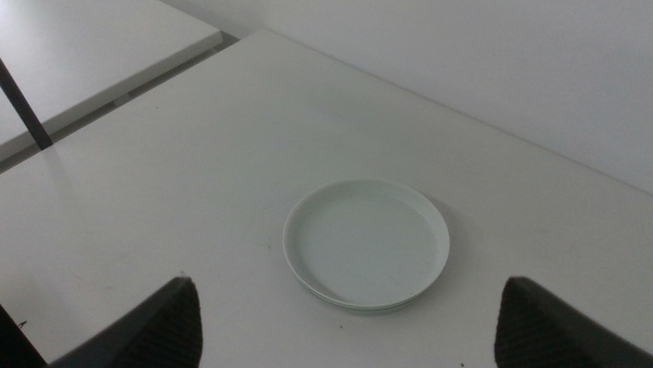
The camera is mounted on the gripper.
**Not the pixel distance, the real one: how far is the spot at pixel (528, 61) from the spot at pixel (618, 136)? Use centimeters.**
Estimated: 13.9 cm.

**Not the pixel distance, the real one: how far is the spot at pixel (616, 202) from the spot at pixel (601, 219)? Use centimeters.**
Estimated: 3.8 cm.

**Not the pixel distance, the real one: how far is the spot at pixel (622, 227) from the spot at pixel (404, 210)? Use centimeters.**
Estimated: 25.5 cm.

**What's the distance from my viewpoint to the spot at pixel (404, 210)? Use centimeters.**
Somewhere near 60.4 cm.

